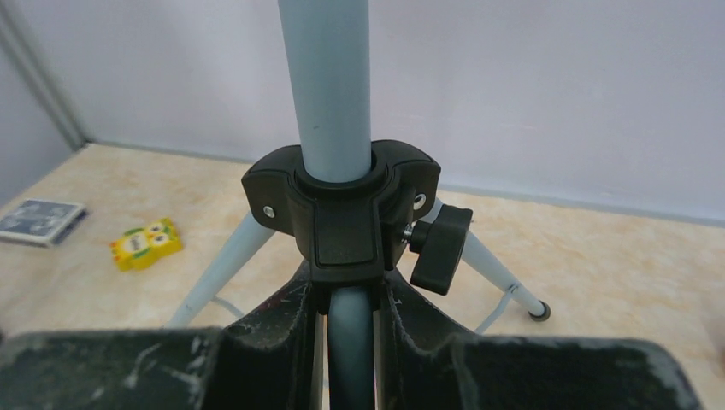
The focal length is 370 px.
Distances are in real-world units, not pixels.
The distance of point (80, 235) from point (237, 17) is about 33.7 cm.
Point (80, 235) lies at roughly 46.1 cm from the camera.
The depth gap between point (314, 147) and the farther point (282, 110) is 43.3 cm.
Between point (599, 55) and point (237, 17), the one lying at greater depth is point (237, 17).
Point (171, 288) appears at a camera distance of 40.0 cm.
